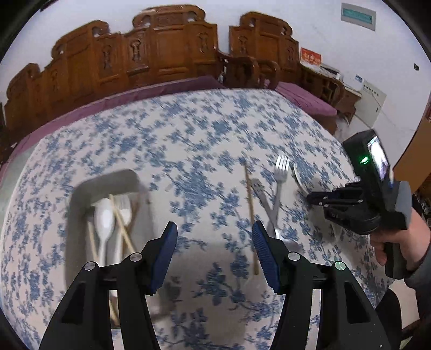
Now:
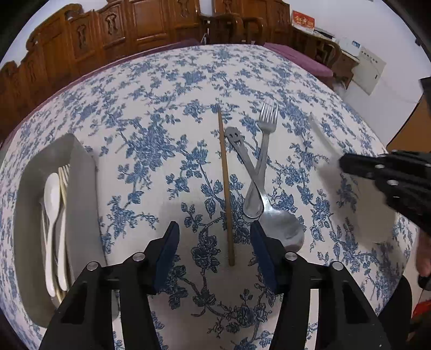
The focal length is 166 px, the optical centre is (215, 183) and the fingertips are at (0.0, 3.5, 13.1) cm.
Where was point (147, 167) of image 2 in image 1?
[195, 205]
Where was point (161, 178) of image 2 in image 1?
[207, 214]
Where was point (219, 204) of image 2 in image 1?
[248, 235]
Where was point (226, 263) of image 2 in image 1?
[253, 273]
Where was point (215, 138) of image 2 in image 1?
[244, 187]
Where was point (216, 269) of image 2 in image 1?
[246, 277]
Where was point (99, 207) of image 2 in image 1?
[155, 232]
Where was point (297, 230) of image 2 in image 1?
[298, 250]
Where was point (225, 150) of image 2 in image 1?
[251, 196]
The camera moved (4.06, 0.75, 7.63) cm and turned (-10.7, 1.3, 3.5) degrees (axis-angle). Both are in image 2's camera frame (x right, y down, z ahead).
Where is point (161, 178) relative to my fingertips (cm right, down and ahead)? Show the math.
Match in image 1: (207, 214)
Lens distortion: small
With the camera's turn undone = (207, 214) rotated by (10.7, -1.3, -3.5) degrees = (204, 183)
Parallax in x = 204 − 161 = 43 px
Pixels from centre = 204 − 215 = -11 px
Depth = (focal length × move right − pixels from centre × move ahead) ÷ parallax = (166 × 4.06 − (-11) × 7.63) ÷ 43 = (673.96 − (-83.93)) ÷ 43 = 757.89 ÷ 43 = 17.6 cm
Right of the camera ≈ -5.9 cm
Down from the camera ≈ -0.6 cm
Offset = (right, down, depth) − fingertips = (-5.9, -0.6, 17.6) − (0.0, 3.5, 13.1) = (-5.9, -4.1, 4.5) cm
Would the fingertips close on that exact spot? no
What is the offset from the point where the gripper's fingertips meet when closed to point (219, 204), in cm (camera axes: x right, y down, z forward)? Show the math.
Match in image 1: (248, 235)
Lens distortion: too large to triangulate
Estimated depth ≈ 15.8 cm
Right of the camera = (x − centre x) × depth ÷ focal length = (219 − 215) × 15.8 ÷ 166 = 0.4 cm
Down from the camera = (y − centre y) × depth ÷ focal length = (204 − 183) × 15.8 ÷ 166 = 2.0 cm
Offset = (right, down, depth) − fingertips = (0.4, 2.0, 15.8) − (0.0, 3.5, 13.1) = (0.4, -1.5, 2.7) cm
Would the fingertips close on that exact spot? no
